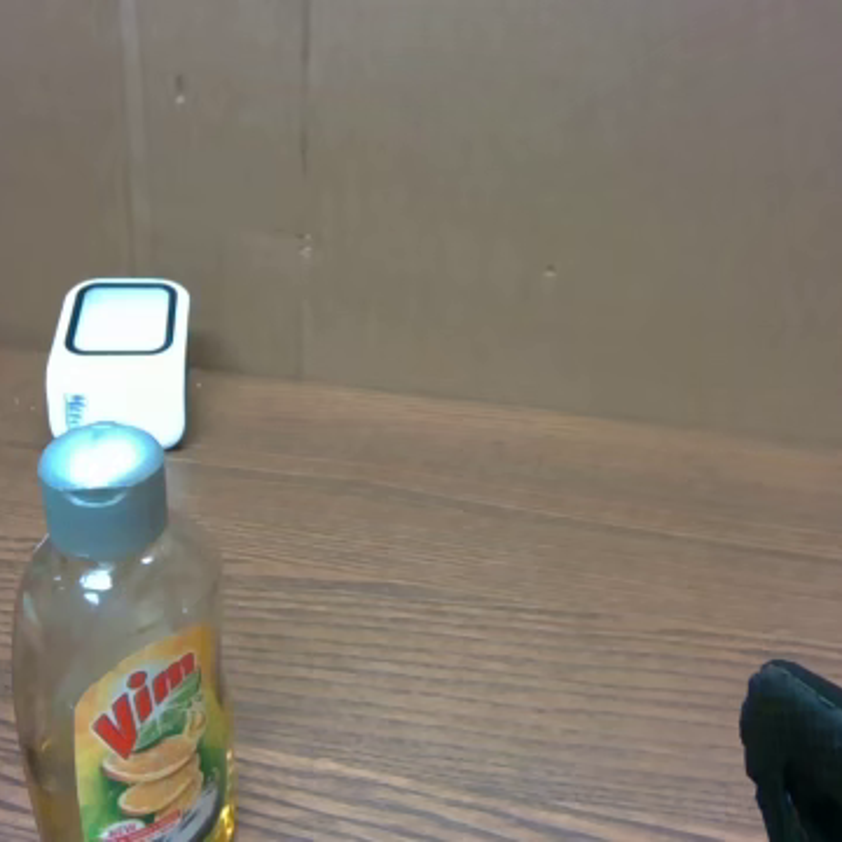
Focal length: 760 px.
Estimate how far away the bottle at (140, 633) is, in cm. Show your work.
Actual size: about 5.5 cm
Edges: (15, 641), (219, 629)
Apparent size = sqrt((219 - 15)^2 + (641 - 629)^2) = 204 px
Depth = focal length * actual size / apparent size = 760 * 5.5 / 204 = 20.5 cm
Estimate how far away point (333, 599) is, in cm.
39.7
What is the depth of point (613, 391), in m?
0.609
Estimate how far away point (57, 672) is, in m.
0.202
